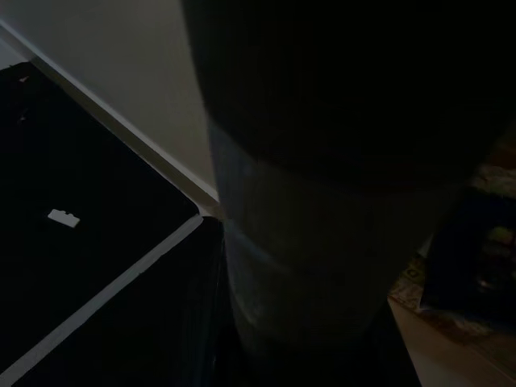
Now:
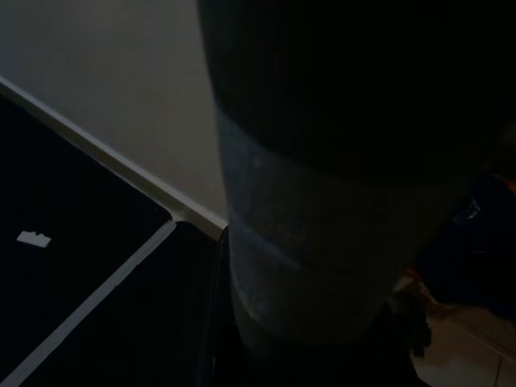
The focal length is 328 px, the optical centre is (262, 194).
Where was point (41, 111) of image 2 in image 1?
[81, 94]
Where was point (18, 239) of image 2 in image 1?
[49, 216]
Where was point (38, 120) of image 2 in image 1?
[77, 103]
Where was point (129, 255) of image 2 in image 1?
[153, 244]
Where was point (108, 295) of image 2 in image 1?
[130, 282]
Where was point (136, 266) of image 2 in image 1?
[160, 256]
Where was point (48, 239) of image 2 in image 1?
[77, 220]
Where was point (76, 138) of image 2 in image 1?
[112, 123]
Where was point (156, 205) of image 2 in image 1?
[183, 196]
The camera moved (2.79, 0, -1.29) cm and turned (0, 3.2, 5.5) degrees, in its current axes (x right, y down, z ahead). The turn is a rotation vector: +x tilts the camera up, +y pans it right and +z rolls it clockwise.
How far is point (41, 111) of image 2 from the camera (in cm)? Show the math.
Match in image 1: (81, 94)
Lens distortion: small
Corrected for the turn = (81, 94) rotated by (0, -3.2, -5.5) degrees = (47, 110)
Parallax in x = 47 − 41 = 6 px, too small to triangulate
Depth by eye ≈ 91.5 cm
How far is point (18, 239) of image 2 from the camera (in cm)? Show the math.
Match in image 1: (49, 216)
Lens distortion: small
Corrected for the turn = (49, 216) rotated by (0, -3.2, -5.5) degrees = (25, 239)
Parallax in x = 25 − 18 = 7 px, too small to triangulate
Depth by eye ≈ 78.1 cm
